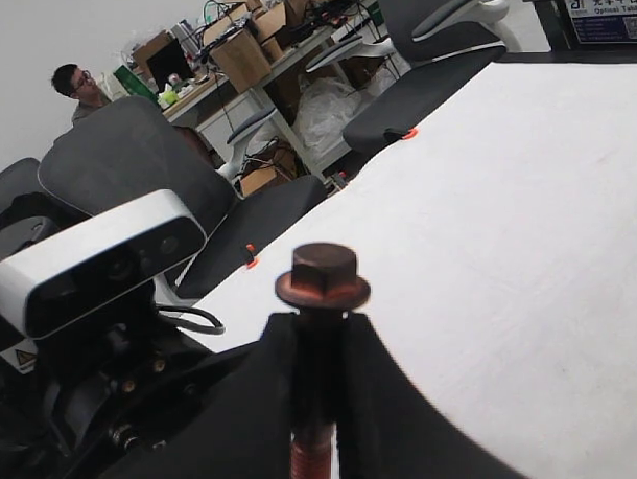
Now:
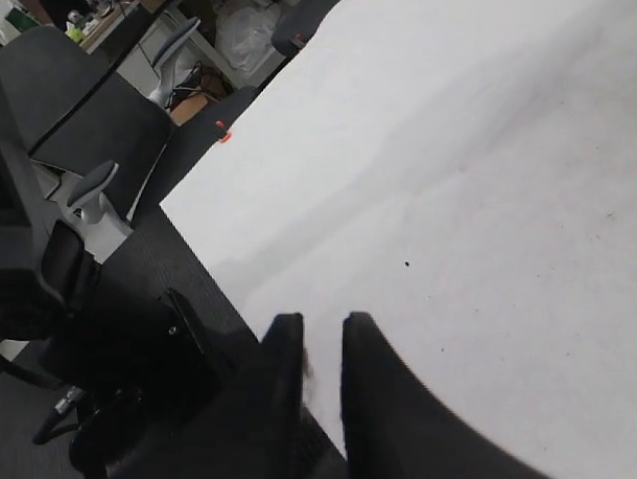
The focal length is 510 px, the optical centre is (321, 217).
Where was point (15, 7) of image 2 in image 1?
[123, 65]
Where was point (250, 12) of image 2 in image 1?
[331, 97]
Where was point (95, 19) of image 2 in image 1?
[191, 85]
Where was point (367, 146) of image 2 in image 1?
hidden
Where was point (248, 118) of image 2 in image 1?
[276, 250]
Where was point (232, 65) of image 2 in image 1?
[306, 144]
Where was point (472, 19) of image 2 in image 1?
[500, 218]
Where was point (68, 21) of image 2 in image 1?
[167, 83]
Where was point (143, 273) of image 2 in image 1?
hidden
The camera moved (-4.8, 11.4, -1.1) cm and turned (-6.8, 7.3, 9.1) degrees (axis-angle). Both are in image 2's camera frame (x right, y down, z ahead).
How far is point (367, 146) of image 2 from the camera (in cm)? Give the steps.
Same point in image 1: hidden, so can't triangulate
Estimated depth ~ 47.9 cm
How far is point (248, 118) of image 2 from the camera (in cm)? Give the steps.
Same point in image 1: (276, 250)
Lens distortion: small
With the camera's turn undone = (276, 250) rotated by (6.8, -7.3, -9.1) degrees = (211, 202)
Parallax in y = 202 - 118 = 84 px
Pixels from centre = 202 - 217 = -15 px
Depth = (focal length * move down - pixels from centre * move ahead) / parallax = (510 * 11.4 - (-15) * (-1.1)) / 84 = (5814 - 16.5) / 84 = 5797.5 / 84 = 69.0 cm
